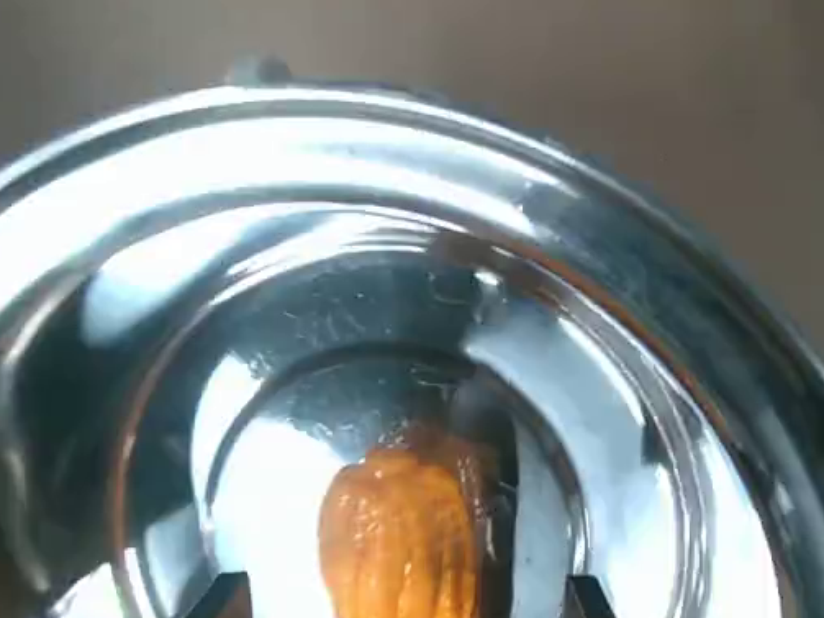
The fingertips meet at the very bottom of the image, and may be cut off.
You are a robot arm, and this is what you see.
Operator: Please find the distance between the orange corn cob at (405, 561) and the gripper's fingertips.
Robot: 1.5 cm
